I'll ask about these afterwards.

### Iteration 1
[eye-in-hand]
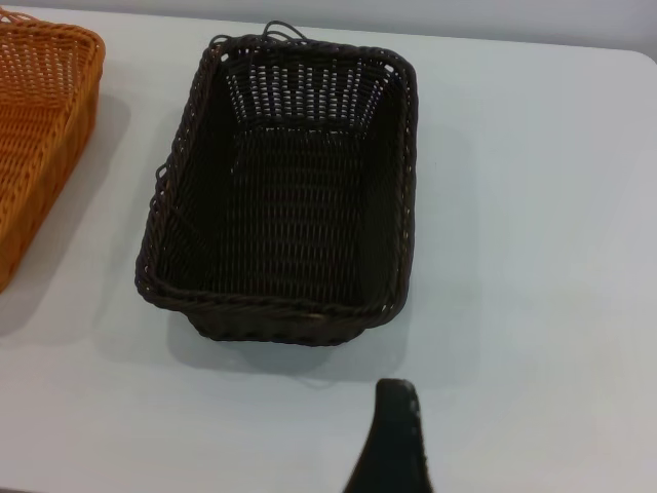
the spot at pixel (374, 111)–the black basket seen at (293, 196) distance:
11.8 cm
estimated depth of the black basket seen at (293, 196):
60.3 cm
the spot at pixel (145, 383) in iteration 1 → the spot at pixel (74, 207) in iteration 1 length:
20.8 cm

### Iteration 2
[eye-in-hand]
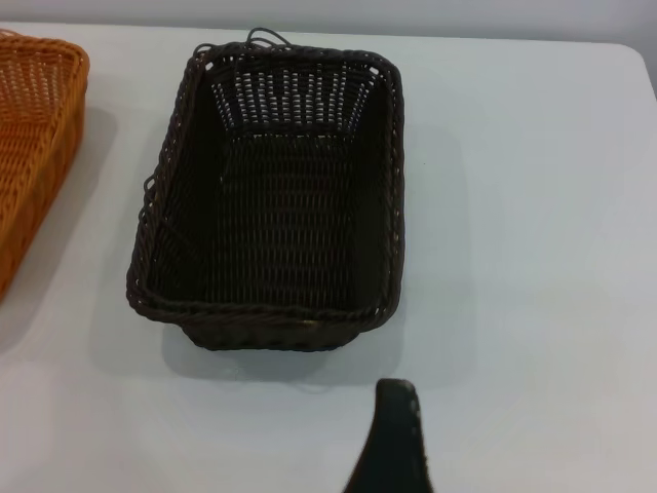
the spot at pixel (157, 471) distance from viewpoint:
46.7 cm
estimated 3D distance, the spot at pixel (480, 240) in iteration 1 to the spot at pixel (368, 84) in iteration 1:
18.5 cm
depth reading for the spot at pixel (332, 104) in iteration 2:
62.5 cm
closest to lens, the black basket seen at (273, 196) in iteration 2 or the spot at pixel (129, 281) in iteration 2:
the spot at pixel (129, 281) in iteration 2
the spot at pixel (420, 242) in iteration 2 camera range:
57.8 cm
